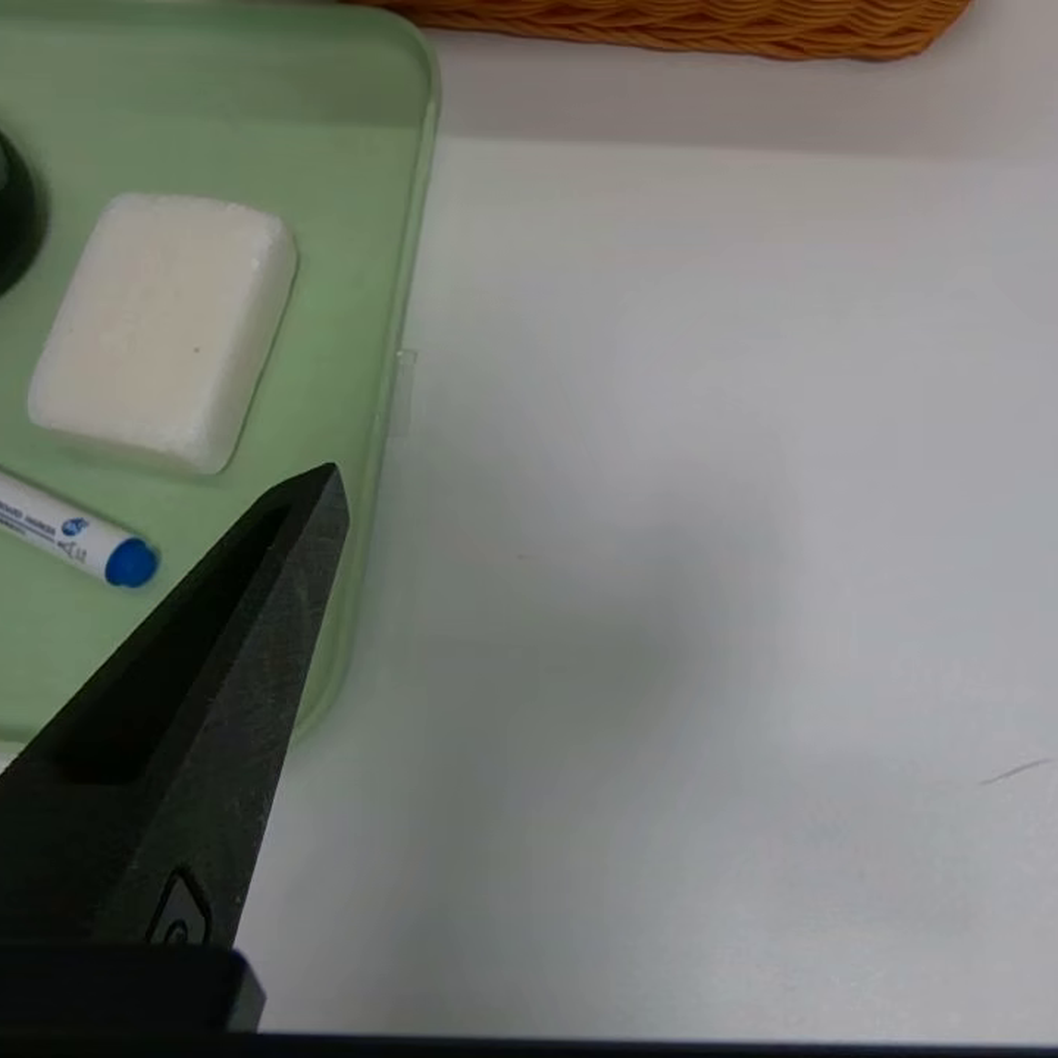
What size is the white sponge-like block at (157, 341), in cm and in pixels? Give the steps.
Actual size ≈ 8.4 cm
Opposite edges: (120, 448), (208, 200)
Apparent size = sqrt((208 - 120)^2 + (448 - 200)^2) = 263 px
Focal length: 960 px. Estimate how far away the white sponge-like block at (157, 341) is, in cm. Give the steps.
Depth = focal length * actual size / apparent size = 960 * 8.4 / 263 = 30.7 cm
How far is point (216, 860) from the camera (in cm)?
7.9
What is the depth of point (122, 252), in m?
0.298
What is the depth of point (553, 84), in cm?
34.6
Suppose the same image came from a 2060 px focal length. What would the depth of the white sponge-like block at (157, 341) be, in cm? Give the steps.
Depth = focal length * actual size / apparent size = 2060 * 8.4 / 263 = 65.8 cm
